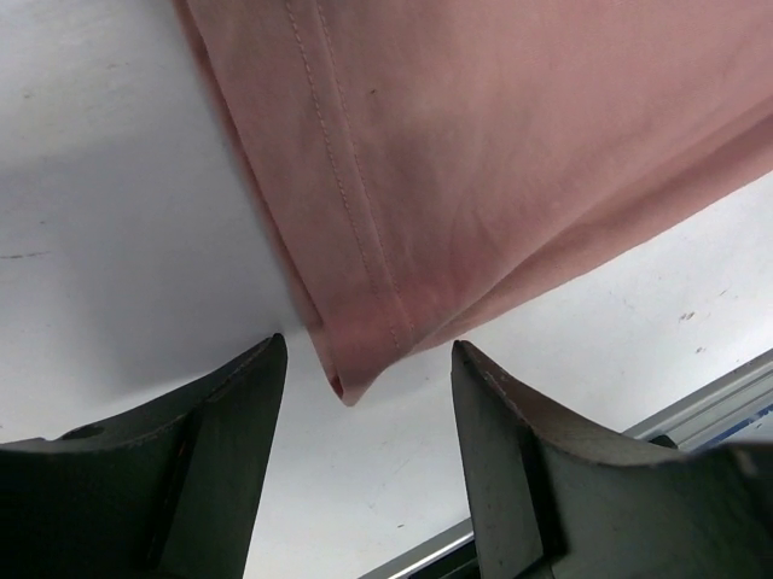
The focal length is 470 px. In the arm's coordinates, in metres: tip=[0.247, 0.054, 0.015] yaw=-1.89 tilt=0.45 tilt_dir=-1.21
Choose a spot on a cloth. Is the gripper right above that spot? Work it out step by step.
Cloth: at (449, 157)
Going straight down, the gripper lands at: (361, 339)
Offset right in the picture ≈ 0.028 m
Offset up in the picture ≈ 0.055 m
Picture right, in the arm's axes = (cos(yaw), sin(yaw)) = (cos(-1.89), sin(-1.89)) = (-0.314, -0.949)
Picture up, in the arm's axes = (-sin(yaw), cos(yaw)) = (0.949, -0.314)
Move = offset right × picture right + offset up × picture up = 0.028 × (-0.314, -0.949) + 0.055 × (0.949, -0.314) = (0.043, -0.044) m
New position = tip + move = (0.247, 0.054) + (0.043, -0.044) = (0.290, 0.010) m
Distance to move = √(0.043² + (-0.044)²) = 0.062 m
Lined up (within 0.02 m)? 0.062 ≥ 0.02, so no
